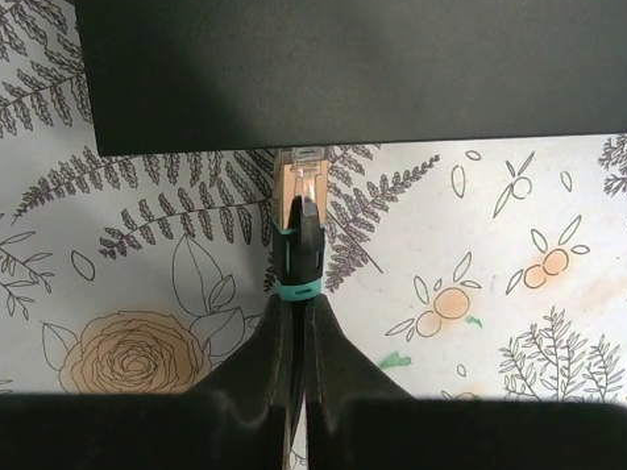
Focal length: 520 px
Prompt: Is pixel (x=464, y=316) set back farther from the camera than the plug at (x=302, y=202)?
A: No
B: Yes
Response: B: Yes

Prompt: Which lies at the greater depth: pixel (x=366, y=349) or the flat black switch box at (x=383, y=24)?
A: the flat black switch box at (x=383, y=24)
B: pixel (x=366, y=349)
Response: B: pixel (x=366, y=349)

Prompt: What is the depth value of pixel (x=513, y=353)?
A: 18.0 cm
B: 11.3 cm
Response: A: 18.0 cm

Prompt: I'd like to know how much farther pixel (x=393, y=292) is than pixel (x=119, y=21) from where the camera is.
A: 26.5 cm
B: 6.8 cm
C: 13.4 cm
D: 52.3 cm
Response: B: 6.8 cm

